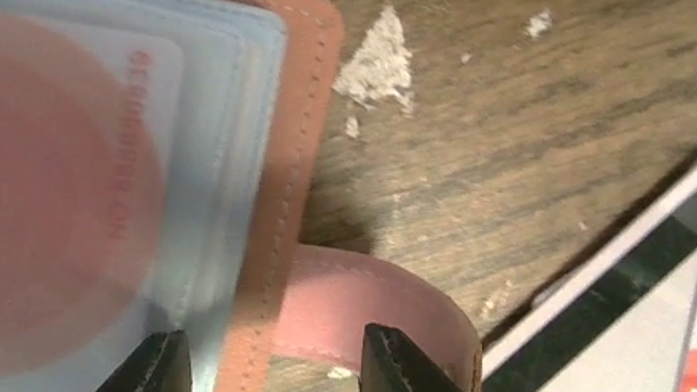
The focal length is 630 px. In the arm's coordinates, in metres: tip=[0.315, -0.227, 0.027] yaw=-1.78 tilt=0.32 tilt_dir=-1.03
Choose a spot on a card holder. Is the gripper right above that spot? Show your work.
Card holder: at (38, 145)
Going straight down, the gripper lands at: (258, 321)
Gap right in the image ≈ -0.032 m
Gap up in the image ≈ 0.035 m
Image right, in the arm's axes = (cos(yaw), sin(yaw)) = (cos(-1.78), sin(-1.78)) = (-0.208, -0.978)
Image up, in the arm's axes = (-sin(yaw), cos(yaw)) = (0.978, -0.208)
Move = gap right · image right + gap up · image up = -0.032 · (-0.208, -0.978) + 0.035 · (0.978, -0.208) = (0.041, 0.024) m
New position = tip + move = (0.315, -0.227) + (0.041, 0.024) = (0.356, -0.203) m
Length of the move = √(0.041² + 0.024²) = 0.048 m
Lined up (within 0.02 m)? 0.048 ≥ 0.02, so no
